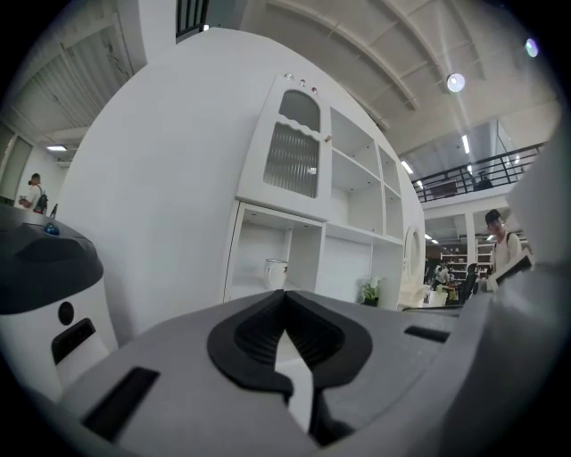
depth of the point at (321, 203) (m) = 0.422
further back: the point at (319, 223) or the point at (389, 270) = point at (389, 270)
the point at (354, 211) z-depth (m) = 0.795
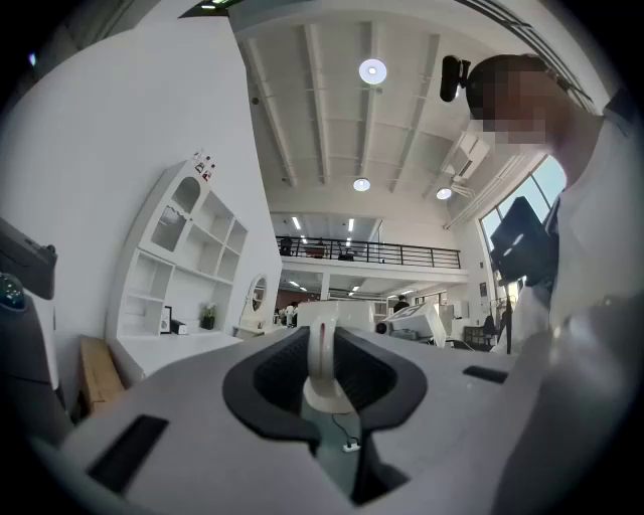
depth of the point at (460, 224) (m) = 5.311
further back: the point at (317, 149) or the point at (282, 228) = point at (282, 228)
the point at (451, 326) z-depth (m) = 4.462
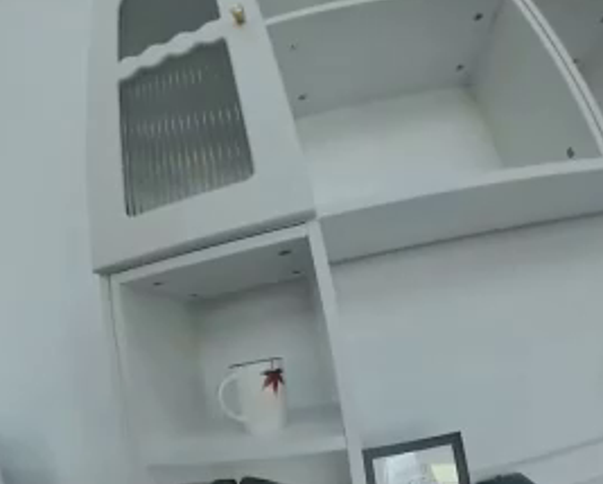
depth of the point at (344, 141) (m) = 0.705
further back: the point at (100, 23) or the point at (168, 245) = point at (100, 23)
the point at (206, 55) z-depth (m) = 0.473
